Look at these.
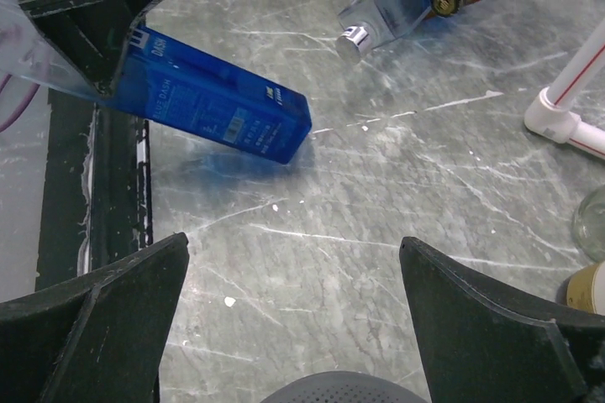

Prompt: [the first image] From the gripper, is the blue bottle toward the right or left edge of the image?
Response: left

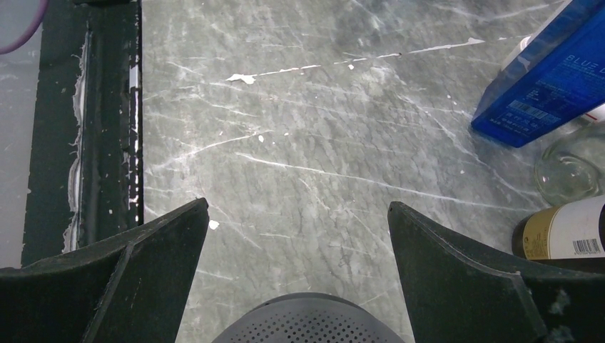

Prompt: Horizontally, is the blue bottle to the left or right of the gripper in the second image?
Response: right

